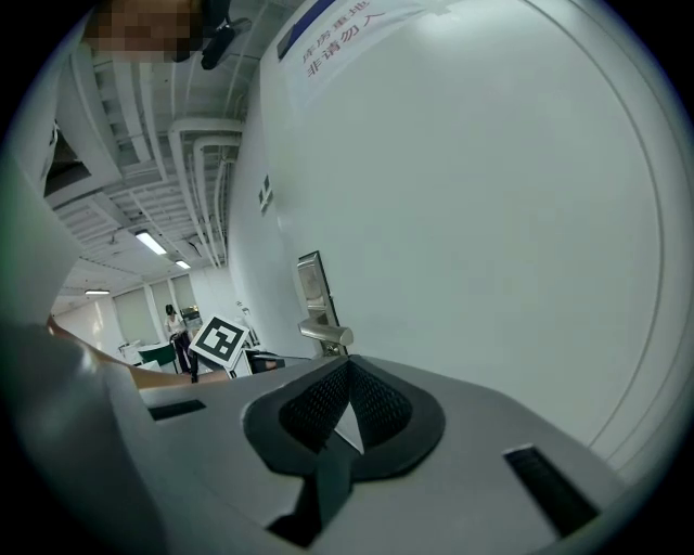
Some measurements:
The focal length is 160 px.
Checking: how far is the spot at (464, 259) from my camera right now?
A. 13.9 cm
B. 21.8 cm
A
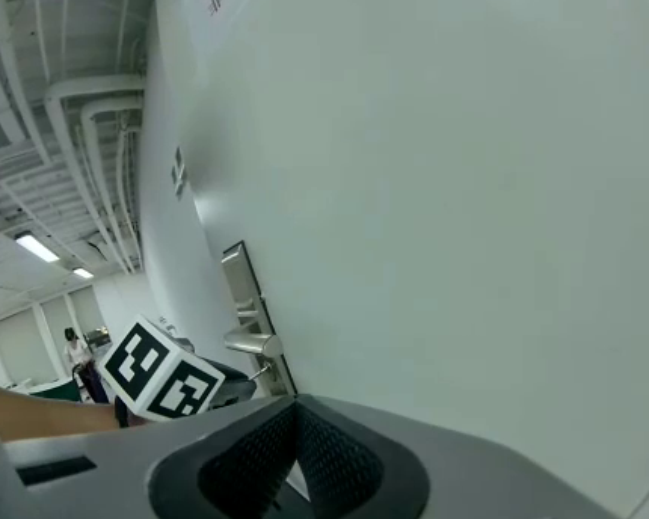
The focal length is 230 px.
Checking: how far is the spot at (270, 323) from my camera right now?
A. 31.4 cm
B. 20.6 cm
A
